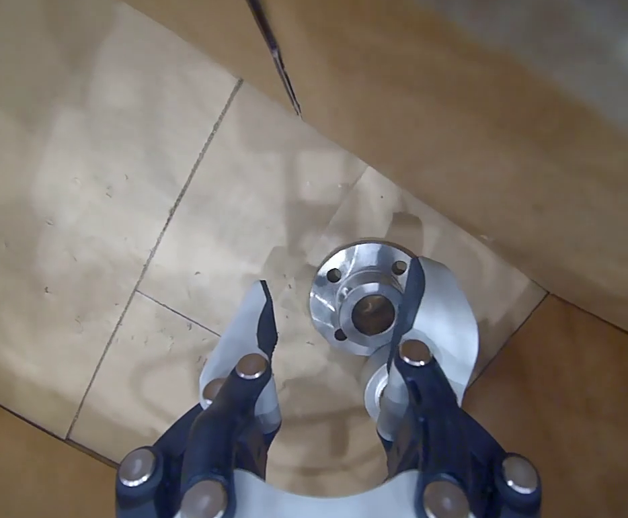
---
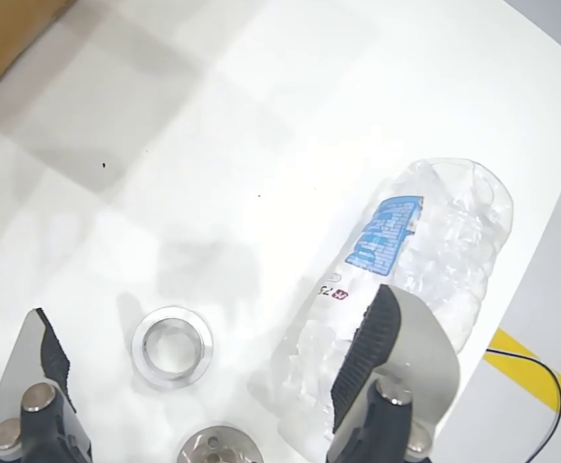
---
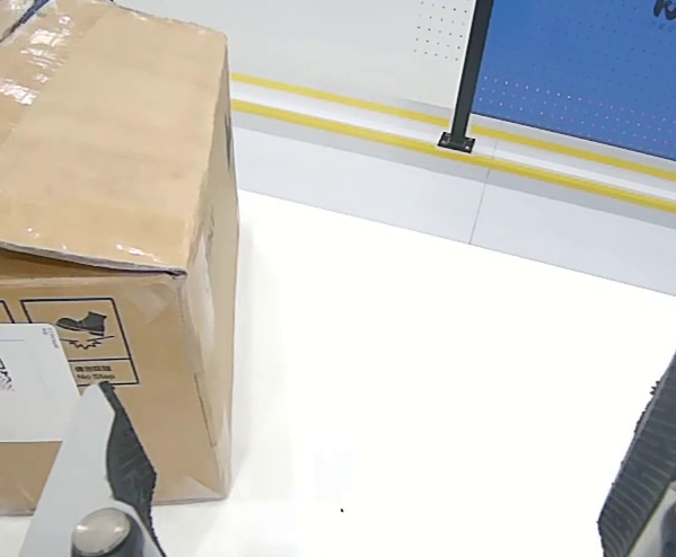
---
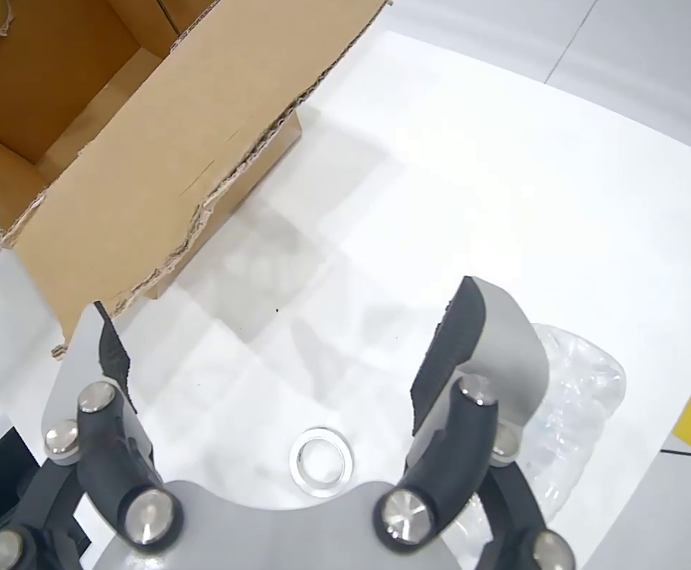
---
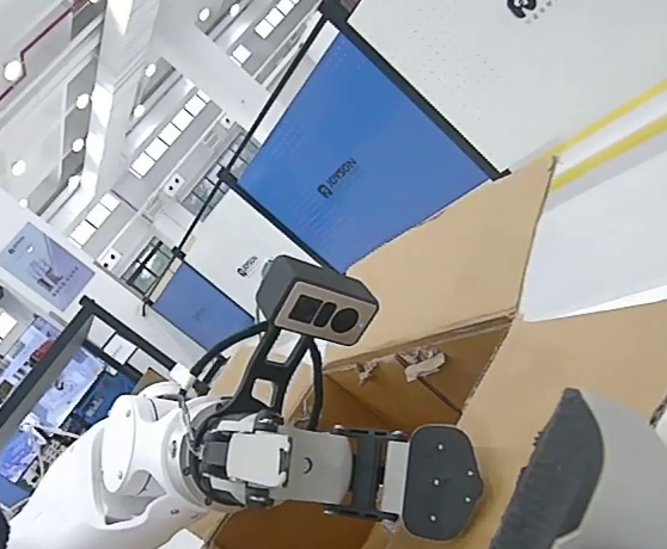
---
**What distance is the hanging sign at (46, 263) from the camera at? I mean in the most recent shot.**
About 4336mm from the camera.

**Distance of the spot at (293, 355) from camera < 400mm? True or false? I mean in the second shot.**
True.

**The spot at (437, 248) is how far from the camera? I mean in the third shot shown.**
502mm, roughly.

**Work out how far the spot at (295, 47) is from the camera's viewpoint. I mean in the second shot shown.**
The spot at (295, 47) sits about 256mm away.

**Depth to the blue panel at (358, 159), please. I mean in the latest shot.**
About 3185mm.

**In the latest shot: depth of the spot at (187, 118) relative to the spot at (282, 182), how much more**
About 3098mm.

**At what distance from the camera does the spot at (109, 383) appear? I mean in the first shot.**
Depth: 181mm.

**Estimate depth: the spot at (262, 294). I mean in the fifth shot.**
Estimated at 341mm.

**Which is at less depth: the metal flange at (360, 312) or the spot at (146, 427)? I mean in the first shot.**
It's the metal flange at (360, 312).

